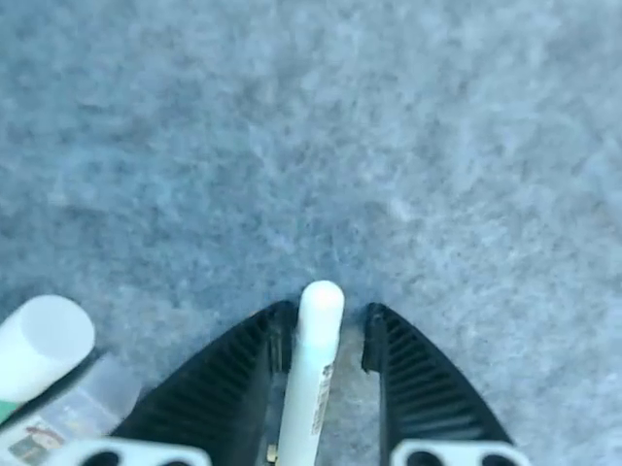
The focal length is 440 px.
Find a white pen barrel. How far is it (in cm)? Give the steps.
Pixel: (313, 369)
Opposite edges: (289, 371), (330, 377)
Apparent span = √((330 - 289)² + (377 - 371)²) = 41 px
Real span ≈ 1.1 cm
Depth = focal length × real span / apparent span = 440 × 1.1 / 41 = 11.8 cm
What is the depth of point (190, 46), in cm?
9.2
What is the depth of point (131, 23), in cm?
9.0
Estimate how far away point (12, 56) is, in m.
0.093
